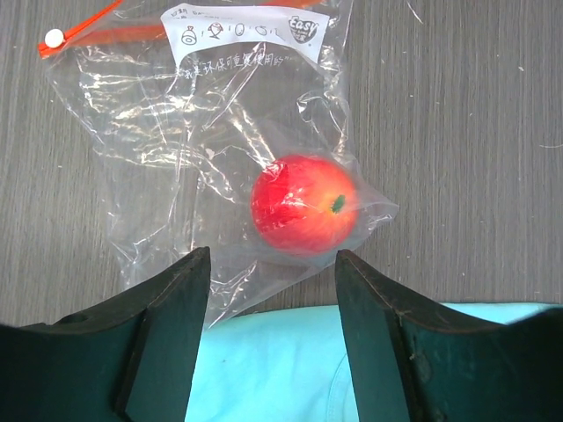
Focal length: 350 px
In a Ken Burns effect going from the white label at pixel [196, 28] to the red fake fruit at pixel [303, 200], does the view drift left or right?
right
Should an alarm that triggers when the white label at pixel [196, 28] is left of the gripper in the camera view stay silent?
no
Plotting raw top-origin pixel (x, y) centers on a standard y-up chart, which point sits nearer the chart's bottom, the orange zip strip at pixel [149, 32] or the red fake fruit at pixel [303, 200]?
the orange zip strip
